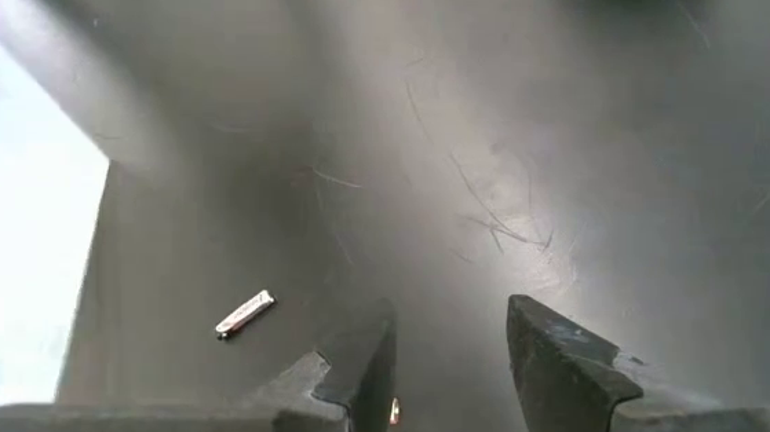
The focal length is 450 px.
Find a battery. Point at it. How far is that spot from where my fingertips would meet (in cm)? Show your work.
Where the fingertips would meet: pixel (447, 316), depth ≈ 10.9 cm
Battery: pixel (261, 300), depth ≈ 29.6 cm
Forward = object depth − fingertip depth = 29.6 − 10.9 = 18.7 cm
Right of the fingertips ≈ -10.6 cm
Down from the fingertips ≈ 2.2 cm
Straight-line distance = √(forward² + right² + down²) = √(18.7² + (-10.6)² + 2.2²) = 21.6 cm
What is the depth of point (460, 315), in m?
0.274
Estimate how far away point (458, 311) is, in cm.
27.5
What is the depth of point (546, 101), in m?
0.308
